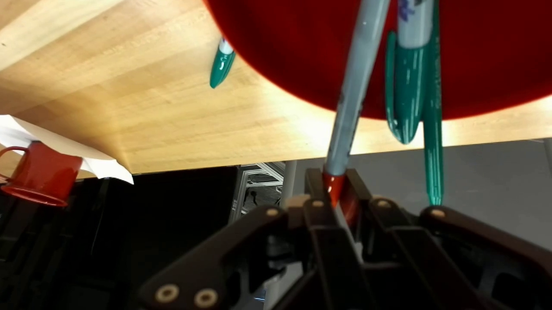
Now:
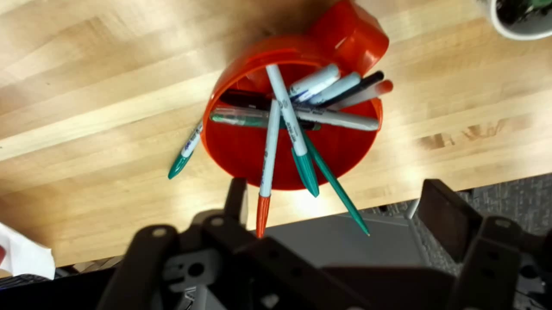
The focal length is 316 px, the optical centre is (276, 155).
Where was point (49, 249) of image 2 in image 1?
[114, 160]
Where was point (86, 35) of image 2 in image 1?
out of view
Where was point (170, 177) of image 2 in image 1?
[213, 84]
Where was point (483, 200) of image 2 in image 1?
out of view
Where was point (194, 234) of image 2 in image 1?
on the gripper
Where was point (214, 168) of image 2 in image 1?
hidden
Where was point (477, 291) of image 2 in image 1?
on the gripper
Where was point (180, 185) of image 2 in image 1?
[232, 95]
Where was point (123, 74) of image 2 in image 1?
out of view
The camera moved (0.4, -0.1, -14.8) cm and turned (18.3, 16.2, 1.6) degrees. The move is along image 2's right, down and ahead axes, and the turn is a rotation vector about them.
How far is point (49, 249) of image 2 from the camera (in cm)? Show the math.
Match in image 1: (114, 160)
Lens distortion: small
Corrected for the turn = (114, 160) rotated by (-18.3, -16.2, -1.6) degrees = (-39, 287)
Disparity in x = -39 - 49 = -88 px
Pixels from centre = -39 - 276 = -315 px
Depth = (focal length · move right - pixels from centre · move ahead) / disparity = (316 · 0.4 - (-315) · (-14.8)) / (-88) = (126.4 - 4662) / (-88) = -4535.6 / (-88) = 51.5 cm
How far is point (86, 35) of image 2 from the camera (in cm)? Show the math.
Match in image 1: out of view, so can't triangulate
Depth by eye ≈ 26.9 cm
